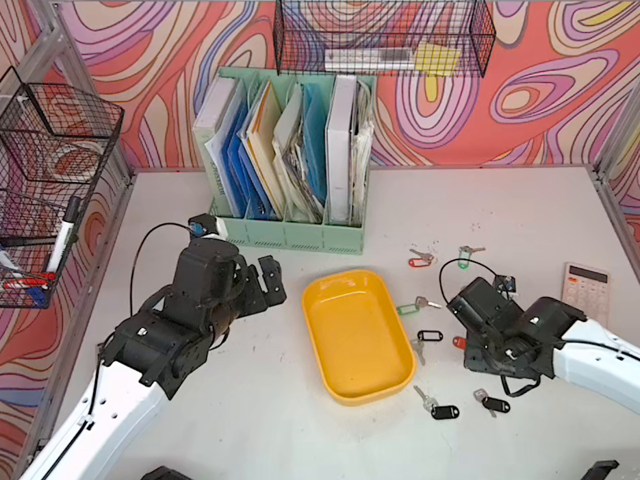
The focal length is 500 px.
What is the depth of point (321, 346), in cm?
94.0
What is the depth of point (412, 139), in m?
1.207
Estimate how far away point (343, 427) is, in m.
0.844
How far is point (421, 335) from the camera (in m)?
0.946
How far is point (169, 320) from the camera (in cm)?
55.4
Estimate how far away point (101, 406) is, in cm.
46.0
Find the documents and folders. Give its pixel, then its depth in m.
(276, 152), 0.947 m
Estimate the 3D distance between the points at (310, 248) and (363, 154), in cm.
24.4
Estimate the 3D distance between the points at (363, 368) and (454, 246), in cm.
33.4
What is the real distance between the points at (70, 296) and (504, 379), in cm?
85.4
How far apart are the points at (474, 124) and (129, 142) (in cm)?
82.0
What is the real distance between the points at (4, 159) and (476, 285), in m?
0.736
